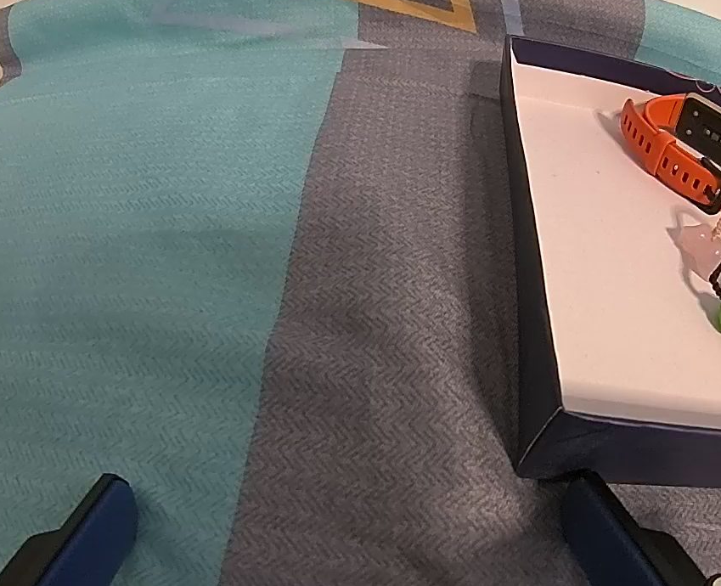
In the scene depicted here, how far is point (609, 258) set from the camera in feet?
0.507

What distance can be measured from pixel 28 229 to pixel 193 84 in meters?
0.115

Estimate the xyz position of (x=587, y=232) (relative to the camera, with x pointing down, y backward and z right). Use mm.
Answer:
(-21, -162, 75)

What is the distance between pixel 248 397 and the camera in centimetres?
12.5

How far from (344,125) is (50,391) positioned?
0.144 m

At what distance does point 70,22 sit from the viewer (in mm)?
278

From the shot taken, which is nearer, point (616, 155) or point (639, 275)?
point (639, 275)

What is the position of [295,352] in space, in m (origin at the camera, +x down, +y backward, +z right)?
(0.015, -0.133, -0.017)

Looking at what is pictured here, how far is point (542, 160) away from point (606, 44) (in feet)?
0.464

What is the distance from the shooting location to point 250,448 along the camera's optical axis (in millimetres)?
116

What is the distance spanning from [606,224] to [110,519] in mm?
170

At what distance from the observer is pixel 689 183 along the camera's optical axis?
0.562ft

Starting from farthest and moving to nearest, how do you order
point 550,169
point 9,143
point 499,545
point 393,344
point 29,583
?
point 9,143 → point 550,169 → point 393,344 → point 499,545 → point 29,583

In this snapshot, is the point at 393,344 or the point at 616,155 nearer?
the point at 393,344

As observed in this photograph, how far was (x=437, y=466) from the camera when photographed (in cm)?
11.2

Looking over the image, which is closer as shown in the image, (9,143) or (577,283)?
(577,283)

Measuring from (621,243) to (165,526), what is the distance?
159 millimetres

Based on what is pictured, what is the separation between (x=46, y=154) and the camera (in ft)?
0.668

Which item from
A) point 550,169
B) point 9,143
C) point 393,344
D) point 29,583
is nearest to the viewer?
point 29,583

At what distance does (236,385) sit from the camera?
0.127 meters

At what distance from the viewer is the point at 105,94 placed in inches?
9.50

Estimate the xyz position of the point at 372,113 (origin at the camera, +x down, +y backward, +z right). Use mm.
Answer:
(-74, -206, 5)

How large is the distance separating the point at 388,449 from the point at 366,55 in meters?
0.203
